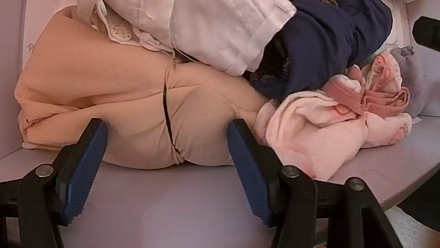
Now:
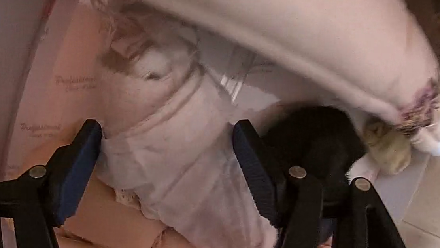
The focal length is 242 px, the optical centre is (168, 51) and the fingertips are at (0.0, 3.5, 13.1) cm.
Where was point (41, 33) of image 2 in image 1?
out of view
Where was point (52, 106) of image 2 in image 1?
[49, 14]
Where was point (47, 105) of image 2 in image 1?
[45, 15]
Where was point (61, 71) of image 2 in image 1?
out of view
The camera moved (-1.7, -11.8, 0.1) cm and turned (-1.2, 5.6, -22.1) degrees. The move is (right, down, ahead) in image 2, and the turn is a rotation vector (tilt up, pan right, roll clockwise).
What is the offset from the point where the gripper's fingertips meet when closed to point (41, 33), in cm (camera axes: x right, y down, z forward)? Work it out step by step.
In image 1: out of view, so can't triangulate
Estimated depth ≈ 17.1 cm
Right of the camera ≈ -9.9 cm
Down from the camera ≈ -1.4 cm
From the fingertips = (right, down, depth) − fingertips = (-9.9, -1.4, 17.1) − (0.0, 3.5, 13.1) = (-9.9, -4.9, 4.0) cm
Would closing now pinch that exact spot? no
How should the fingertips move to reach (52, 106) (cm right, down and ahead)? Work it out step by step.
In image 1: (49, 14)
Lens distortion: too large to triangulate
Estimated depth ≈ 16.7 cm
Right of the camera ≈ -8.9 cm
Down from the camera ≈ 4.2 cm
From the fingertips = (right, down, depth) − fingertips = (-8.9, 4.2, 16.7) − (0.0, 3.5, 13.1) = (-8.9, 0.7, 3.6) cm
Would closing now pinch that exact spot? no
